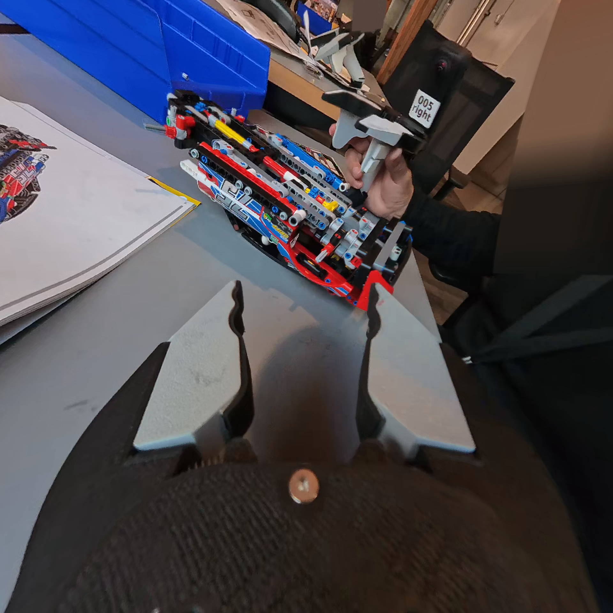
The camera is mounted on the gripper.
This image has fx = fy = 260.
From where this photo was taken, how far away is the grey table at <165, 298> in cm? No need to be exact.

I'd estimate 18 cm.

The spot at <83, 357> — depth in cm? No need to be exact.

14 cm, roughly.

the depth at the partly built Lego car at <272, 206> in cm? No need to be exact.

Approximately 20 cm.

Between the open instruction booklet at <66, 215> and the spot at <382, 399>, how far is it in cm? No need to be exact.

24 cm

